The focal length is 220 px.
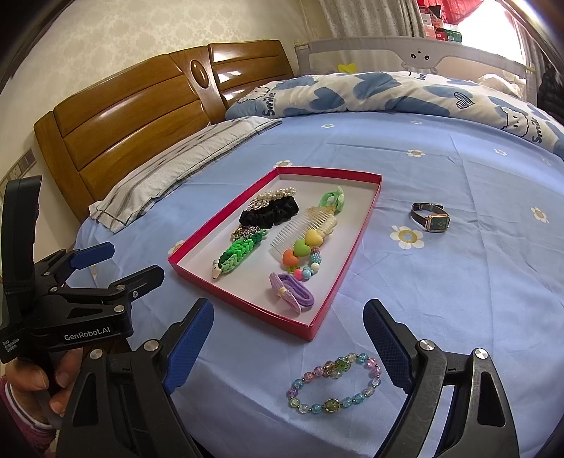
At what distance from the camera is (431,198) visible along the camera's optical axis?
0.289 meters

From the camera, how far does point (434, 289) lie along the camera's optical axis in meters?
0.181

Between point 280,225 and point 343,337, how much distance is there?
18.7cm

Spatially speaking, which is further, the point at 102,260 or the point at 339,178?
the point at 339,178

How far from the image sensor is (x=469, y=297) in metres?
0.159

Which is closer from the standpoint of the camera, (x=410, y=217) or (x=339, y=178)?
(x=410, y=217)

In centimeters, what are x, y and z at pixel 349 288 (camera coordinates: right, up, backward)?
(6.3, -4.6, -20.9)

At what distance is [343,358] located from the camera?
15.2 centimetres

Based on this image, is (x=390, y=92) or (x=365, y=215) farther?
(x=390, y=92)

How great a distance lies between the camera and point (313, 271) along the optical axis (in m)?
0.229

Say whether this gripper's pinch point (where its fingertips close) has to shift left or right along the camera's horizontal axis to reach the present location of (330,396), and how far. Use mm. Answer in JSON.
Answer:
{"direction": "right", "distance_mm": 32}

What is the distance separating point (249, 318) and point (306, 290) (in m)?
0.063

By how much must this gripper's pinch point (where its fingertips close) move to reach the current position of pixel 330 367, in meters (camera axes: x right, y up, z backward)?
(0.033, -0.063, -0.021)

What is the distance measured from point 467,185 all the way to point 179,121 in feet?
3.713

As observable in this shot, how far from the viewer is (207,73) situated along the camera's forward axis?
2.886 ft

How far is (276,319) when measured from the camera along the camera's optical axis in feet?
0.564

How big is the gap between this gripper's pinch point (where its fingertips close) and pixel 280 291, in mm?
71

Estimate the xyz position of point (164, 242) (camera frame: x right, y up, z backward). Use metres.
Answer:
(-0.216, -0.001, -0.340)

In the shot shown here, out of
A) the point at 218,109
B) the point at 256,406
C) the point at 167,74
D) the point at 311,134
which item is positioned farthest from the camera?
the point at 218,109

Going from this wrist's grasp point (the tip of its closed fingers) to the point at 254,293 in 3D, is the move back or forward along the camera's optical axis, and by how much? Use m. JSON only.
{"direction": "forward", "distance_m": 0.099}

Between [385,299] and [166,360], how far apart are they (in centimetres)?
18.9

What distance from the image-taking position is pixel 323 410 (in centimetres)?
12.4

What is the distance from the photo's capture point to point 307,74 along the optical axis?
4.558ft

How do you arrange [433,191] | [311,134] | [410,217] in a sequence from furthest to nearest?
1. [311,134]
2. [433,191]
3. [410,217]

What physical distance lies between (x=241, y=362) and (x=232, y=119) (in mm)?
1050

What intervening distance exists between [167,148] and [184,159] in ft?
1.164

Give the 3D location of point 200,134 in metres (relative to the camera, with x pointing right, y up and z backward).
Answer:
(-0.379, 0.476, -0.817)
